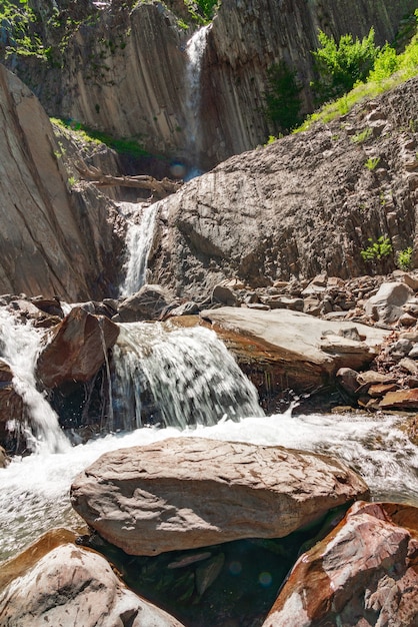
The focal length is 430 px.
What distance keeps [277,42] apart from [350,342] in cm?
1968

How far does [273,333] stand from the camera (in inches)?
311

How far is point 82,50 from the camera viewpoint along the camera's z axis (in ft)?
89.8

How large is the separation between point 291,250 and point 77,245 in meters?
6.88

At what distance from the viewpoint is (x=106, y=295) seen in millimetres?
14523

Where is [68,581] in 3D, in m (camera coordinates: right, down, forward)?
(-0.76, 1.44, 2.34)

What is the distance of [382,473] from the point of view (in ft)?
14.1

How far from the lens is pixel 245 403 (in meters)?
7.01

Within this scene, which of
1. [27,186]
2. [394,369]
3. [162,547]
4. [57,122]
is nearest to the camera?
[162,547]

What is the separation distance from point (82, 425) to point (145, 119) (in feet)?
81.9

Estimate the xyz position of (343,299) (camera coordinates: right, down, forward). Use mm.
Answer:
(3082, -309, 9938)

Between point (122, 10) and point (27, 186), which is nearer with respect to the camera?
point (27, 186)

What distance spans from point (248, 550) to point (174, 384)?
13.6 ft

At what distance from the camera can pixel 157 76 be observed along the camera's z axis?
2614cm

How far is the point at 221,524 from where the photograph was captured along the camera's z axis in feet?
9.40

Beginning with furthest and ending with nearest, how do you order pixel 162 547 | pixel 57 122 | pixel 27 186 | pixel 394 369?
1. pixel 57 122
2. pixel 27 186
3. pixel 394 369
4. pixel 162 547

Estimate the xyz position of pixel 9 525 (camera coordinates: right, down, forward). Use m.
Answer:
(-1.74, 1.85, 3.79)

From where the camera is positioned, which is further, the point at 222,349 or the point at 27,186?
the point at 27,186

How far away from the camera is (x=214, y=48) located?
77.7 ft

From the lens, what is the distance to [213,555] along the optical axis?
291cm

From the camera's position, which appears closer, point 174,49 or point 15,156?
point 15,156

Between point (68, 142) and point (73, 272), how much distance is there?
951 cm

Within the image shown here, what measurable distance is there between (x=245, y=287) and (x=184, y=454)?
8.93 m
